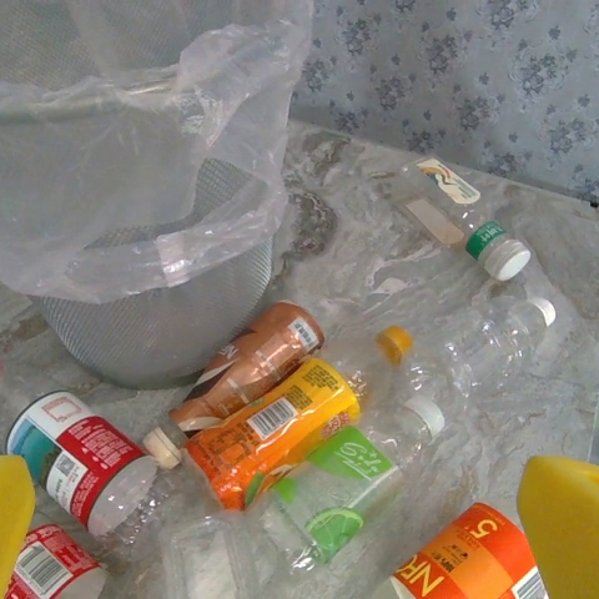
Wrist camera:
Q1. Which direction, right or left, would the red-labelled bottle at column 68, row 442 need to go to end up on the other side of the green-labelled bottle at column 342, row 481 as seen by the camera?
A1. right

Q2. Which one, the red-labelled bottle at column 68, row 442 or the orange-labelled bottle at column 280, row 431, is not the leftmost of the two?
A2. the orange-labelled bottle

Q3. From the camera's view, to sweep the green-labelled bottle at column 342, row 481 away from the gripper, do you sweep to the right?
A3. yes

